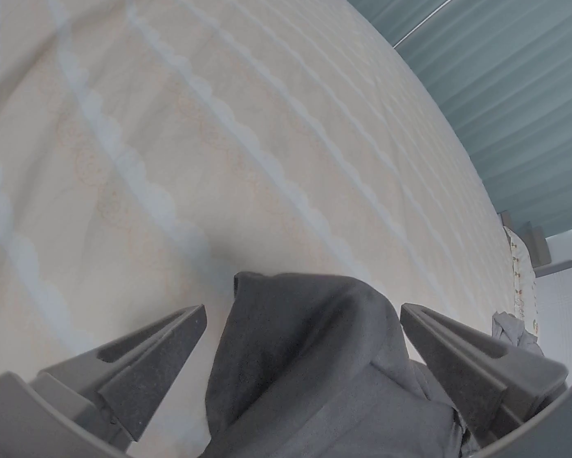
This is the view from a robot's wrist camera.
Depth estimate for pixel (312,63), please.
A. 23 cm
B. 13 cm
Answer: A. 23 cm
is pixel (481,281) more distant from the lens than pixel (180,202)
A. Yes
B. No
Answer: A. Yes
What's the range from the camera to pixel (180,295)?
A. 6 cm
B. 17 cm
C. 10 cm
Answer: C. 10 cm
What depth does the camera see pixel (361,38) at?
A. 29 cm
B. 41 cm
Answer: B. 41 cm
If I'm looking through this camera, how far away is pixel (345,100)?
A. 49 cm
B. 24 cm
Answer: B. 24 cm
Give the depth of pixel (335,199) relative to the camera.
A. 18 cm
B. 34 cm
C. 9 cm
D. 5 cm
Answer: A. 18 cm
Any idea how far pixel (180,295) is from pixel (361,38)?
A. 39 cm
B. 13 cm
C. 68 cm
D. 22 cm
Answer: C. 68 cm
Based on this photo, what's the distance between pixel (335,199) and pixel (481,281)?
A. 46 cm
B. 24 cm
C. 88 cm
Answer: A. 46 cm
